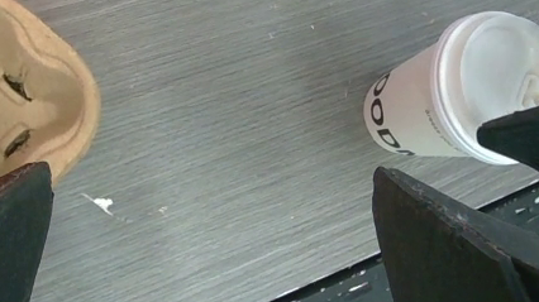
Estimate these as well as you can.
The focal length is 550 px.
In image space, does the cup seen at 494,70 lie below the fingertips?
No.
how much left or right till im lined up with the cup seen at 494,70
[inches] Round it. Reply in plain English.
To be in line with the cup seen at 494,70, the fingertips should slide 6 inches right.
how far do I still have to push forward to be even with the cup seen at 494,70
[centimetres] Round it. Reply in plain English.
The along-axis distance from the fingertips to the cup seen at 494,70 works out to 13 centimetres.
